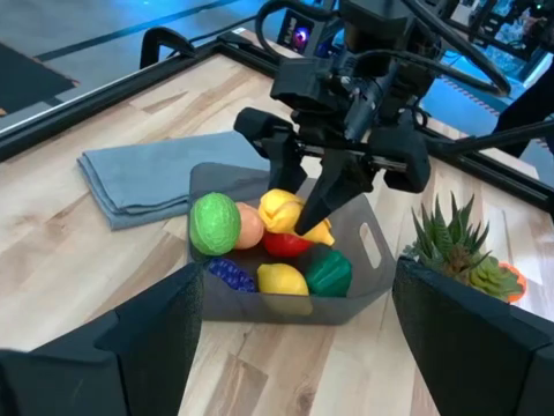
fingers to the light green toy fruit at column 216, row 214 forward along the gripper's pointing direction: 0.22 metres.
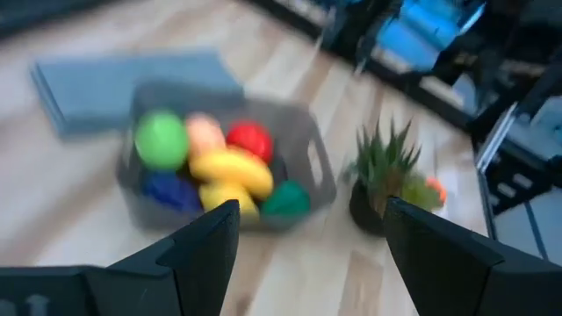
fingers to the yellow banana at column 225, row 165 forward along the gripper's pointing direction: 0.17 metres.
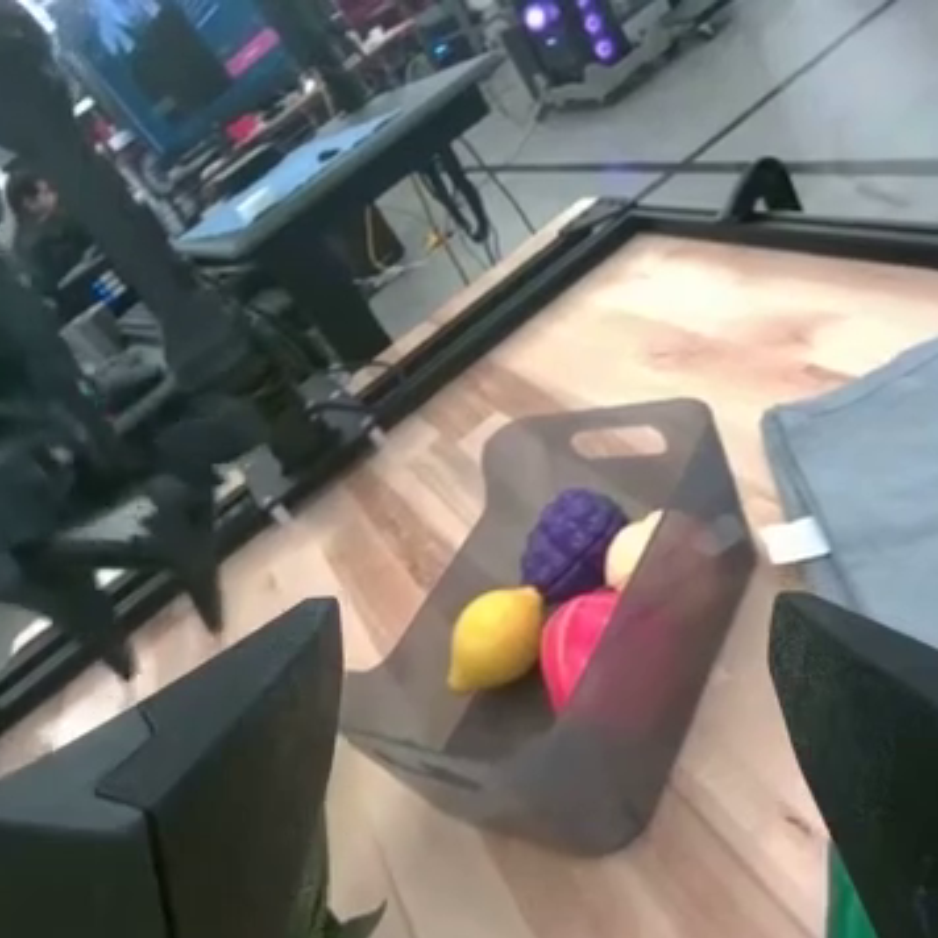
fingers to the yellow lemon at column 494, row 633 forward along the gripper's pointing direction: 0.26 metres.
